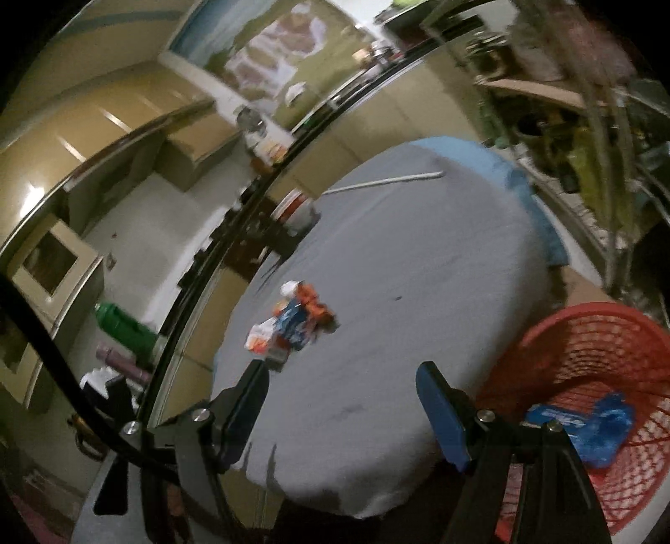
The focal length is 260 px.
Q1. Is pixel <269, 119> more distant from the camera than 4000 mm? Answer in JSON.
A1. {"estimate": false}

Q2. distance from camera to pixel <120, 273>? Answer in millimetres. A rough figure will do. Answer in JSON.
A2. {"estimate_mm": 1075}

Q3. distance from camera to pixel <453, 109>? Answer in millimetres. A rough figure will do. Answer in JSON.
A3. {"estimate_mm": 1142}

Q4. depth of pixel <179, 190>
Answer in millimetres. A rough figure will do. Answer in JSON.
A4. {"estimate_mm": 1557}

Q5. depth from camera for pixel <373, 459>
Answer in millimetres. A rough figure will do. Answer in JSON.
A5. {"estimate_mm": 210}

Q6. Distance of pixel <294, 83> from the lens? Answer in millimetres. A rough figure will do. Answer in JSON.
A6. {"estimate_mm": 1553}

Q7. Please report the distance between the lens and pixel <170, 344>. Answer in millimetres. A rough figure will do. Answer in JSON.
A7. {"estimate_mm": 731}

